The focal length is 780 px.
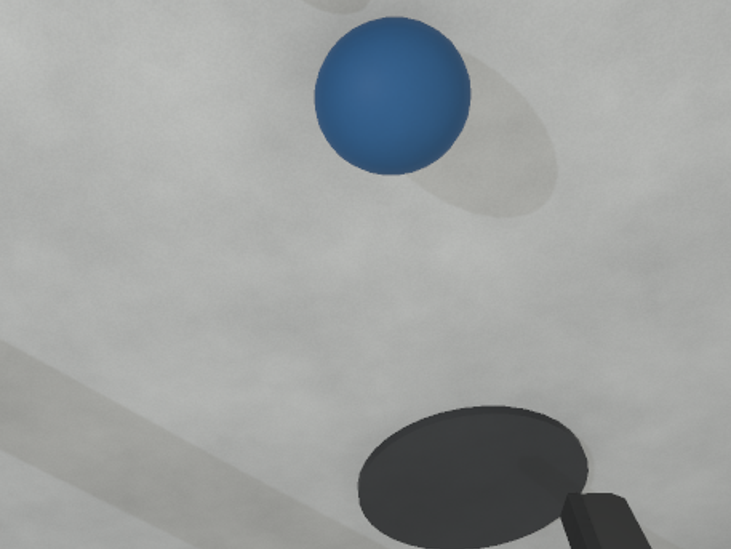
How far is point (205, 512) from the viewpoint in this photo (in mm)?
345

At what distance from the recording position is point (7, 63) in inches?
7.96

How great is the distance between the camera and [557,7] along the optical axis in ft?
0.694

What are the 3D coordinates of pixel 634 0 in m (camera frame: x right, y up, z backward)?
(0.071, 0.073, -0.213)

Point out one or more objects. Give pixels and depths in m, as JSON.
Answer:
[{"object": "ball", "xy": [392, 96], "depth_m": 0.181}, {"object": "coaster", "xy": [471, 477], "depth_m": 0.338}]

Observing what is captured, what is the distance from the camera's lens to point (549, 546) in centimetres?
38.7

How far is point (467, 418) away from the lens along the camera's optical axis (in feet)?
1.025

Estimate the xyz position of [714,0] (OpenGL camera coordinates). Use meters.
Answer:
(0.092, 0.073, -0.216)

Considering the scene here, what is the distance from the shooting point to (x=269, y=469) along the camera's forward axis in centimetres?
32.9

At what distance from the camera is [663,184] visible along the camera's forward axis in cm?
25.4

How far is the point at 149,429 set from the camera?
0.305 metres
